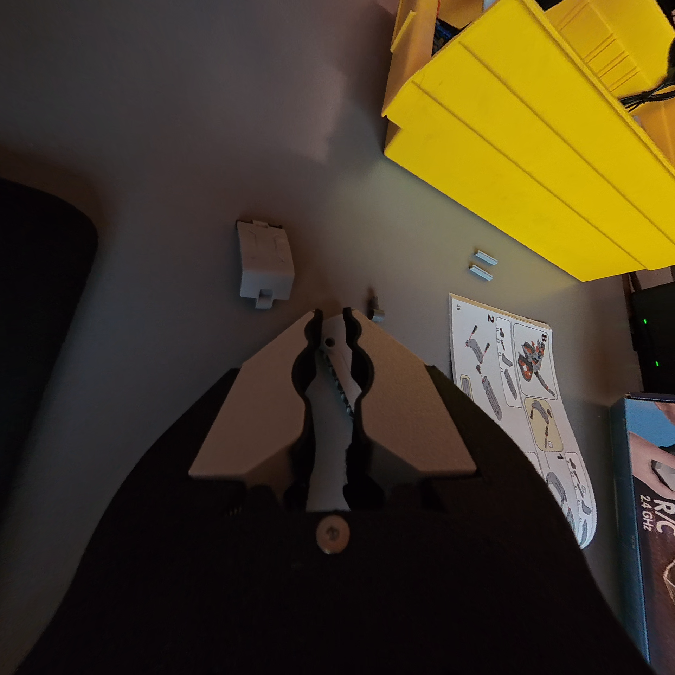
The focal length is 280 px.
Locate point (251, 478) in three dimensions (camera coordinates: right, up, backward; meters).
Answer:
(-0.019, -0.032, -0.064)

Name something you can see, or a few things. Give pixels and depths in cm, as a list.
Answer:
- grey table (182, 128): 14.5 cm
- blue box (646, 511): 21.2 cm
- instruction sheet (518, 394): 21.9 cm
- small grey connector (376, 310): 17.3 cm

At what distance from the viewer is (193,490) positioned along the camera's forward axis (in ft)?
0.20

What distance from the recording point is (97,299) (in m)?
0.12

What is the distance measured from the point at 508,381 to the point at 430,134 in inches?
7.22

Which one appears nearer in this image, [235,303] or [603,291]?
[235,303]

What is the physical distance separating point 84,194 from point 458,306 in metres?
0.22

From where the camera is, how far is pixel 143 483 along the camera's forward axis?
2.44 inches

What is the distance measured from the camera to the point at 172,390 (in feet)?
0.40

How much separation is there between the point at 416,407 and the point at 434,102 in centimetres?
17.9

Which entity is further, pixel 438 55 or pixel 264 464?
pixel 438 55

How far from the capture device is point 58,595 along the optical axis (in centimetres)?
9.6

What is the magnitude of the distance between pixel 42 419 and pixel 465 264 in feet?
0.85

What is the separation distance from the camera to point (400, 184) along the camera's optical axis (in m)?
0.21

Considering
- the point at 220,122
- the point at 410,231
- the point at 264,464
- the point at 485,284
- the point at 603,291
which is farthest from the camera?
the point at 603,291

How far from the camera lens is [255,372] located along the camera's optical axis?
9.3 centimetres

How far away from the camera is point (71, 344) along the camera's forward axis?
0.362 ft

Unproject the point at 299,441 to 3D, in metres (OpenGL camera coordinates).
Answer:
(-0.010, -0.026, -0.071)
